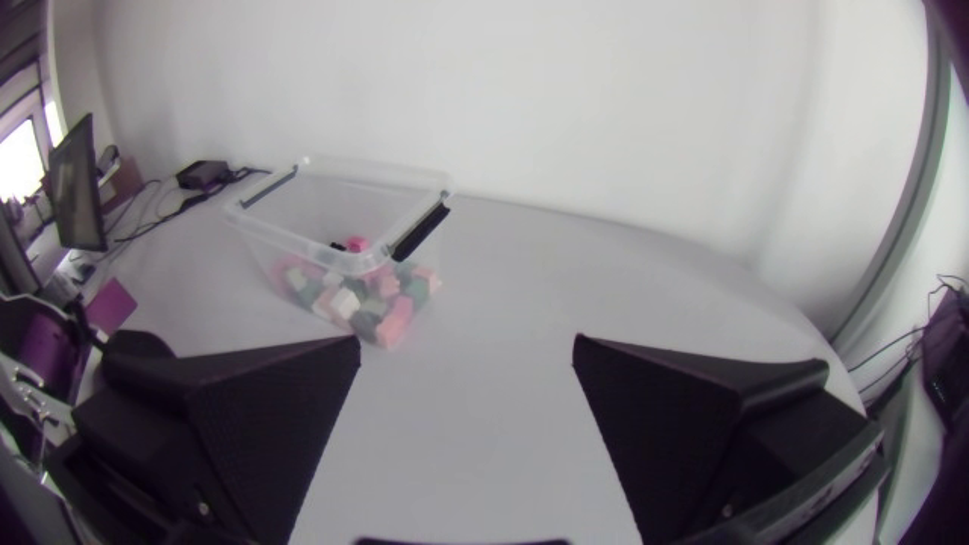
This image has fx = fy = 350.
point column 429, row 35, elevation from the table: 13.3in
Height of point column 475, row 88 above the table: 9.1in
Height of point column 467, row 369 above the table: 0.0in
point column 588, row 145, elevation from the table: 5.8in
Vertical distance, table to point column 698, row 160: 6.5in
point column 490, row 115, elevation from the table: 7.1in
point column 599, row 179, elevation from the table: 3.2in
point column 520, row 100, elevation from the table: 8.5in
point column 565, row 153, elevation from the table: 4.9in
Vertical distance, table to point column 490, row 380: 0.0in
